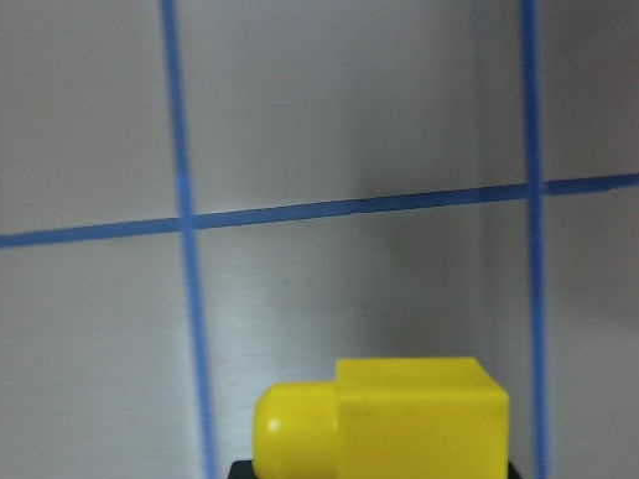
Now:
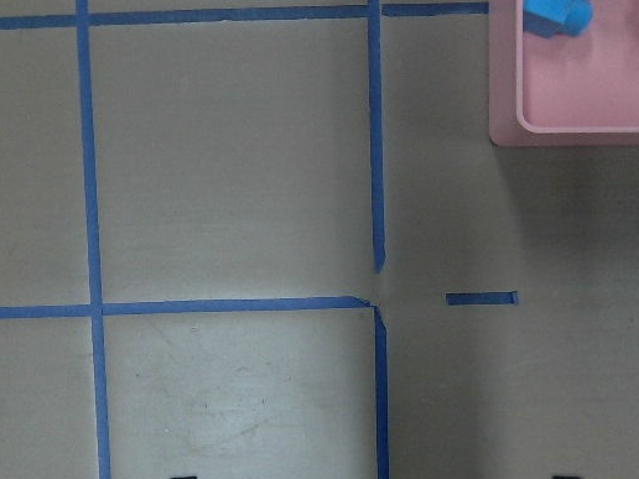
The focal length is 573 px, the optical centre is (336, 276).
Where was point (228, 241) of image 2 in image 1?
hidden
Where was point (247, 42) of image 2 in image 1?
[382, 233]
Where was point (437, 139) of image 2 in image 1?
[612, 334]
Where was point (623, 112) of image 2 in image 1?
out of view
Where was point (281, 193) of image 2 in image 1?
hidden
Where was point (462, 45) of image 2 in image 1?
out of view
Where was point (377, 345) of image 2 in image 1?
out of view
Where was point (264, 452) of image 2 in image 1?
out of view
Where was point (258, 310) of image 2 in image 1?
out of view
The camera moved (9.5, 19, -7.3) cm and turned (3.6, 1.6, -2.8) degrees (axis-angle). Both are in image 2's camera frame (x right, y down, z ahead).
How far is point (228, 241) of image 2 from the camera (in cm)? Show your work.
Match in image 1: hidden, so can't triangulate
Depth by eye ≈ 48.3 cm
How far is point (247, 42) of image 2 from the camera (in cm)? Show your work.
Match in image 1: (382, 233)
Lens distortion: small
Without the rotation = (382, 233) rotated by (-3.6, -1.6, 2.8) degrees = (367, 271)
Parallax in y = 271 - 42 = 229 px
Pixels from centre = 271 - 276 = -5 px
Depth = (focal length · move down - pixels from centre · move ahead) / parallax = (573 · 19 - (-5) · (-7.3)) / 229 = (10887 - 36.5) / 229 = 10850.5 / 229 = 47.4 cm
